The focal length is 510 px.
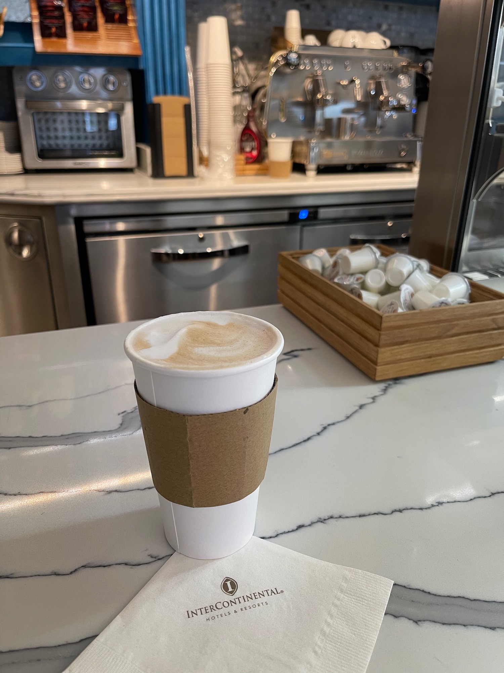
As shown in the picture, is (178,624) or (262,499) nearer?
(178,624)

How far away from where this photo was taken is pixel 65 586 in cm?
41

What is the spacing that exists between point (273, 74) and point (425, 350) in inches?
66.6

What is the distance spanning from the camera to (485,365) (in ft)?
2.57

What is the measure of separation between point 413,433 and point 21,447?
459 millimetres

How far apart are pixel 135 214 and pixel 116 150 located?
1.81ft

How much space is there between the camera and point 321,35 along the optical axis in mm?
2523

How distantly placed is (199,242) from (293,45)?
97cm

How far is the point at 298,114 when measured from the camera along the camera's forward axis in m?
2.15

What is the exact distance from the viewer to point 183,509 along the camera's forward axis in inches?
16.3

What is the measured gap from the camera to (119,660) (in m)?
0.34

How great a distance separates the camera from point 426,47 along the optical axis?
9.08ft

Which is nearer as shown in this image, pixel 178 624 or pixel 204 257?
pixel 178 624

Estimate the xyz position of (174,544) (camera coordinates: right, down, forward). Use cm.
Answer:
(-7, 18, 44)

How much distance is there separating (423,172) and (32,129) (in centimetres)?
171

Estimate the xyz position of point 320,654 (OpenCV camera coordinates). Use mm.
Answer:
(46, 215, 344)

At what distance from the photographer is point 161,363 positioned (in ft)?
1.22

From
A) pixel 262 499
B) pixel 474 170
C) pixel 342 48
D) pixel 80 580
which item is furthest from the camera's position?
pixel 342 48

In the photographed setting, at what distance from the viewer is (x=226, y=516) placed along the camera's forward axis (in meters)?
0.42

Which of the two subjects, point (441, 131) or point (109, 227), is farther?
point (109, 227)

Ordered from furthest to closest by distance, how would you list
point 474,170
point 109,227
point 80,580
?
point 109,227
point 474,170
point 80,580

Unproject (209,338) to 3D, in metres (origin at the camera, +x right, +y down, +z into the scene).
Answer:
(-0.04, 0.00, 0.43)

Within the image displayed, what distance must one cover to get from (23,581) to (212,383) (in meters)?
0.23
